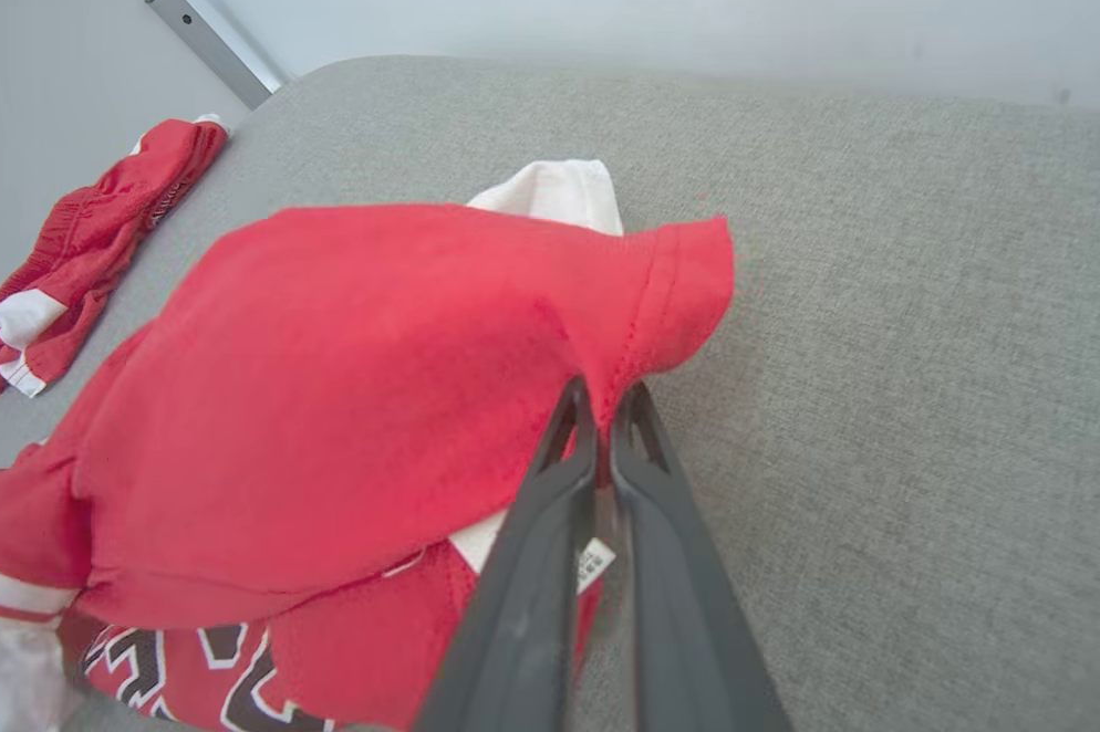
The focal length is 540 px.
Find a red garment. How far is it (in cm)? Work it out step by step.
Location: (14, 346)
Opposite edges: (43, 224), (117, 284)
Size in pixels = √((117 - 43)² + (284 - 224)²) = 95 px
Real size ≈ 5.8 cm
Depth = focal length × real size / size in pixels = 540 × 5.8 / 95 = 33.0 cm
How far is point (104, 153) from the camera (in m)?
0.709
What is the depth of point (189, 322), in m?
0.151
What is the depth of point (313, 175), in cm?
32.0
